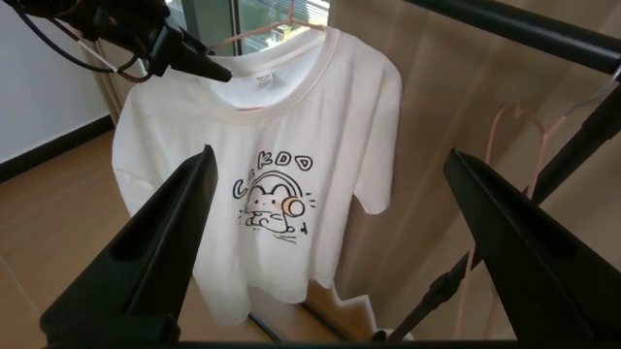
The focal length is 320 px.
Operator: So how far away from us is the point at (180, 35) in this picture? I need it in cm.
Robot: Approx. 31.3 centimetres.
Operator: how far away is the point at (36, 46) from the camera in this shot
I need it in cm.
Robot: Approx. 132.0 centimetres.
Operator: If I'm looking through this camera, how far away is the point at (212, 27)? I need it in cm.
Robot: Approx. 105.4 centimetres.
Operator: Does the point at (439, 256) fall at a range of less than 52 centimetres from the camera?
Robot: No.
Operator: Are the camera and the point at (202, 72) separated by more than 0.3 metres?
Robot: Yes.
